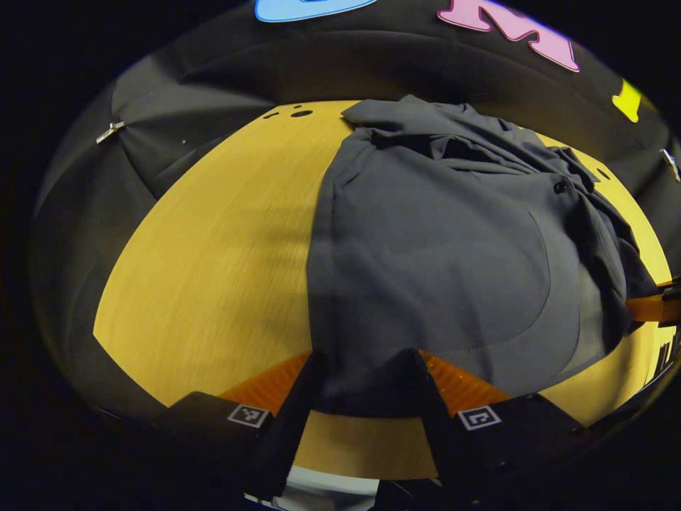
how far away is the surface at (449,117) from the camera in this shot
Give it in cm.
I'd say 25.9 centimetres.

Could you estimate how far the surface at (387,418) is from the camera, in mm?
The depth is 103 millimetres.

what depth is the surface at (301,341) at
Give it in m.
0.141 metres from the camera.

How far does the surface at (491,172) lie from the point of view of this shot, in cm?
Approximately 21.3 centimetres.

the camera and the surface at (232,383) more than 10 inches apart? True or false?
False

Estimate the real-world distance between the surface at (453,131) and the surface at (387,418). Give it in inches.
The distance is about 12.8 inches.

